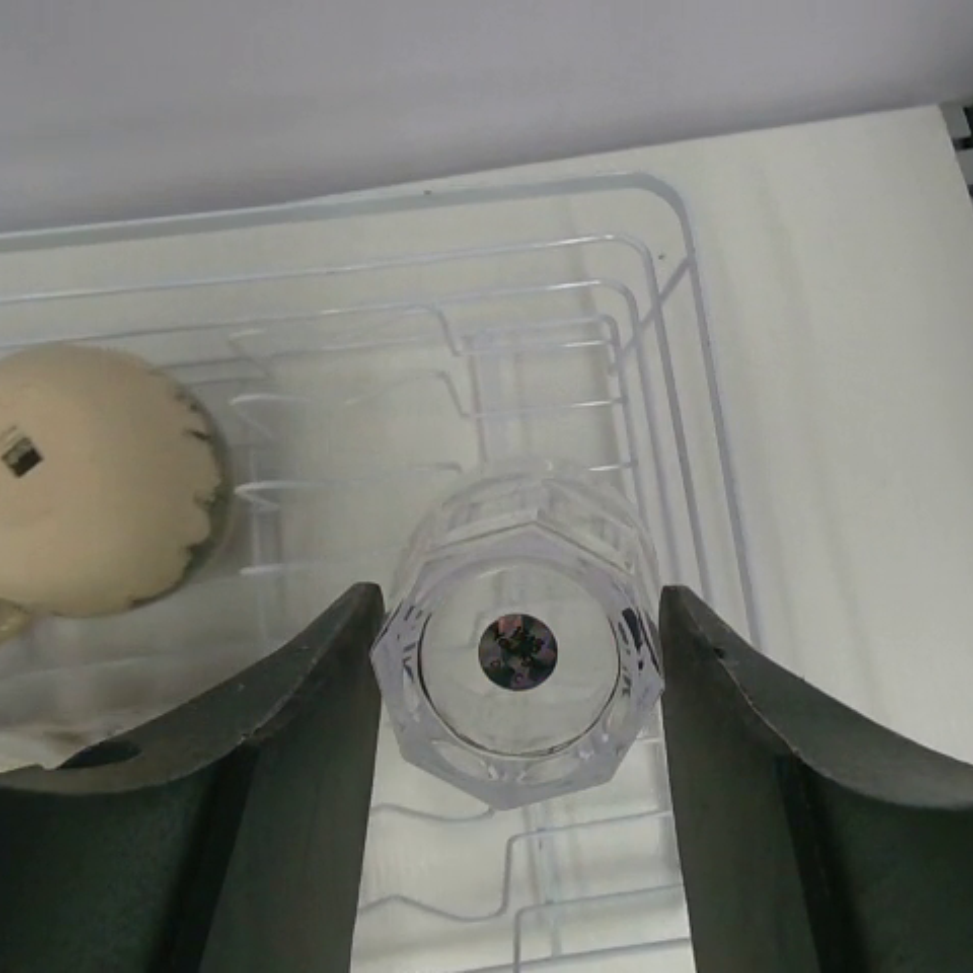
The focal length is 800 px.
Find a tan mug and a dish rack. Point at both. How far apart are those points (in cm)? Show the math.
Tan mug: at (73, 475), depth ≈ 25.5 cm
Dish rack: at (376, 343), depth ≈ 38.5 cm
Gap across the image ≈ 9.7 cm
Depth gap = 38.5 - 25.5 = 13.0 cm
Straight-line distance = √(gap across the image² + depth gap²) = √(9.7² + 13.0²) = 16.2 cm
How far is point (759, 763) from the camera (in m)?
0.083
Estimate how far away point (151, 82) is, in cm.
33.0
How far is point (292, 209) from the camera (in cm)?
39.2
